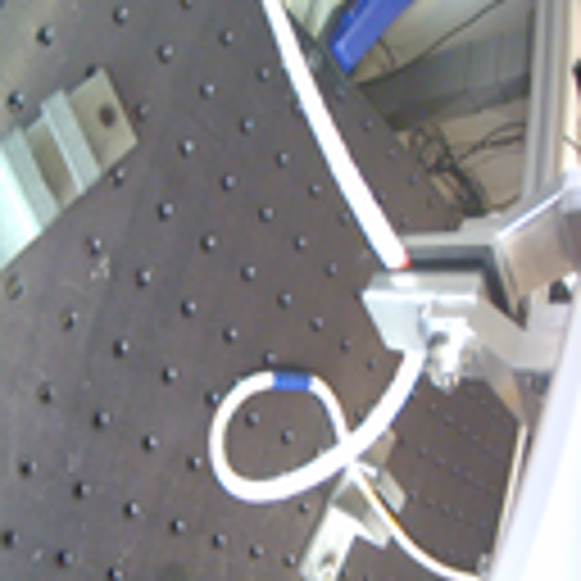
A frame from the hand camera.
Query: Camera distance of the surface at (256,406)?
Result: 24.2 cm
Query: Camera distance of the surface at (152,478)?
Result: 20.7 cm
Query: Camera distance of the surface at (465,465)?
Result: 36.7 cm
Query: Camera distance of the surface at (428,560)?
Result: 32.3 cm
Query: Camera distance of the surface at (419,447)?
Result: 32.6 cm
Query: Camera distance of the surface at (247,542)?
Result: 23.9 cm
